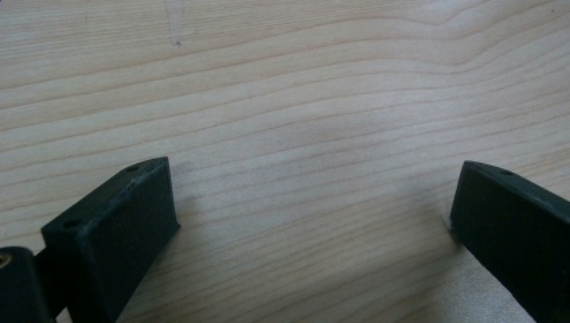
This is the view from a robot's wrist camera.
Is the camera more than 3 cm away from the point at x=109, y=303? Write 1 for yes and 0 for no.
1
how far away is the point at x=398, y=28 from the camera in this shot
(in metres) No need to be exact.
around 0.14 m
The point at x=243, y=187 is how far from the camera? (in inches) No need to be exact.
around 4 in
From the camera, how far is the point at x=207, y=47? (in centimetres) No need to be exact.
around 13 cm
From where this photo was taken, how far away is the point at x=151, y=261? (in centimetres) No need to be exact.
around 7 cm
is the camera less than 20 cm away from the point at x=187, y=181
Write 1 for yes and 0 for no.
1
